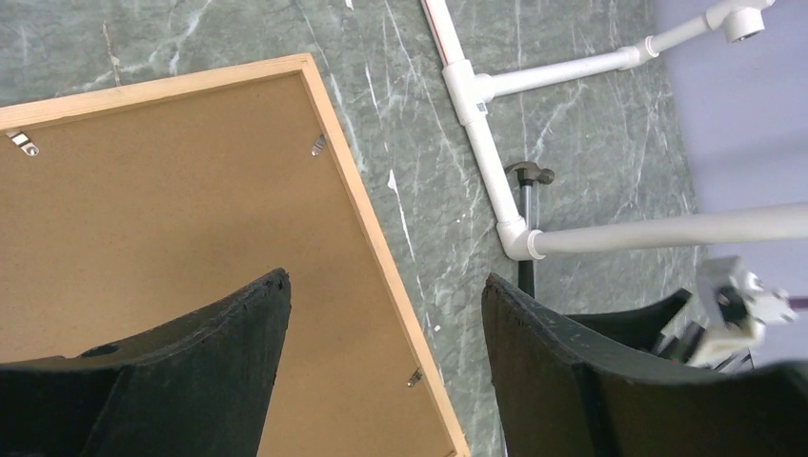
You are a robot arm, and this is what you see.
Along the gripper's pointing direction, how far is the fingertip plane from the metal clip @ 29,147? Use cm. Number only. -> 14.6
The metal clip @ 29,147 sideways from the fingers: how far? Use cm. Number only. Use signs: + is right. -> -26.1
